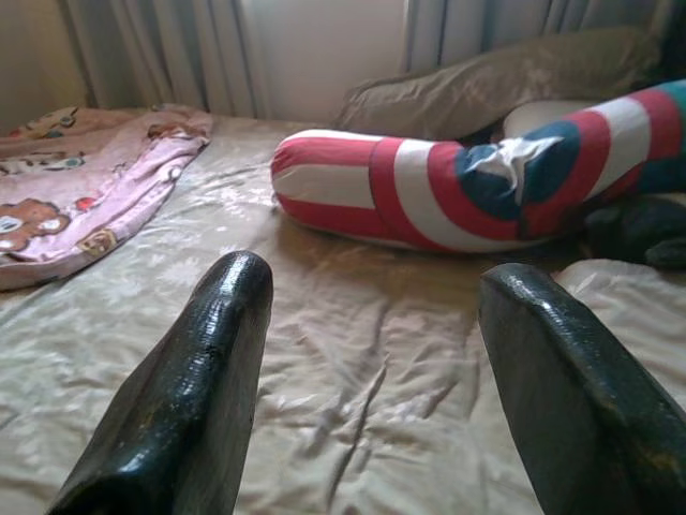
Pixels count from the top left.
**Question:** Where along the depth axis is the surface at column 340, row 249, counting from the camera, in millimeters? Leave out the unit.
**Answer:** 902

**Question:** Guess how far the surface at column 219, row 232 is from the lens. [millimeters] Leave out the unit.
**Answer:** 948

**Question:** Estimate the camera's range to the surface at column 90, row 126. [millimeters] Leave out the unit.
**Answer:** 1380

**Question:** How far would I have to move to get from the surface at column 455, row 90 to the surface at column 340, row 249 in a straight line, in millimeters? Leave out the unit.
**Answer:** 693

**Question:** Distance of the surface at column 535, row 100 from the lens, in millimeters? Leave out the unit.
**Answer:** 1180

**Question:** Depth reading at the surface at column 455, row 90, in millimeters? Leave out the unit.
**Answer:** 1274

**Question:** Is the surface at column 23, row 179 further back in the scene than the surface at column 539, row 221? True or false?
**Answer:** true

